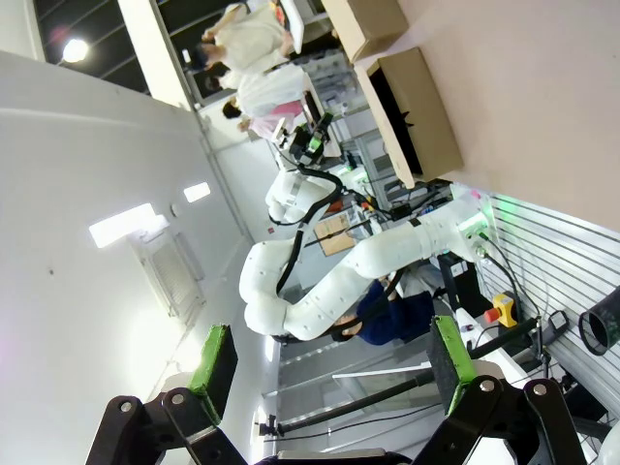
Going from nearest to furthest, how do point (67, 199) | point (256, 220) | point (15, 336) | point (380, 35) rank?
point (380, 35)
point (15, 336)
point (67, 199)
point (256, 220)

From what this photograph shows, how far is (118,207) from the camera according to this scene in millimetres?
2532

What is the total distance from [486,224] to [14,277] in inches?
78.87

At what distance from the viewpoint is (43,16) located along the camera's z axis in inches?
142.16

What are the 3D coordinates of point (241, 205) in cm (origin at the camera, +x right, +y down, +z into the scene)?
(-113.4, -55.8, 575.4)

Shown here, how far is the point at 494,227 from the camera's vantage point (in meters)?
0.850

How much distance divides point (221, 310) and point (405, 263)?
3109 mm

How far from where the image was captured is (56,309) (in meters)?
1.530

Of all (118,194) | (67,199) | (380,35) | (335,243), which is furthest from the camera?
(335,243)

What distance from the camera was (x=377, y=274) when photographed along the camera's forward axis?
901 millimetres

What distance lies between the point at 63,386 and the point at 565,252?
203.4 cm

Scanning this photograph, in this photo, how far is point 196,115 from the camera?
17.448 feet

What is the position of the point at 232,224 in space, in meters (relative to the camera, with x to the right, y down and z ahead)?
(-1.203, -0.236, 5.339)

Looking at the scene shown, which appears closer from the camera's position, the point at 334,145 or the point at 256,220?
the point at 334,145

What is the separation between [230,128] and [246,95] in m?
1.891

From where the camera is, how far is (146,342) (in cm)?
222.1

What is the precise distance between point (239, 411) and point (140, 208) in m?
2.148

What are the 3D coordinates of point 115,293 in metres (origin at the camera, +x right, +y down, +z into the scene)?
(-1.308, 0.359, 2.115)

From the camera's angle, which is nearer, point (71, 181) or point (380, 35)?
point (380, 35)

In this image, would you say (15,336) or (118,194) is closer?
(15,336)

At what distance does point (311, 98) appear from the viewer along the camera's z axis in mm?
2362

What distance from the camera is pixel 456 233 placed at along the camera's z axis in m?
0.897

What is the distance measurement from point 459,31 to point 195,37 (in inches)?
240.29
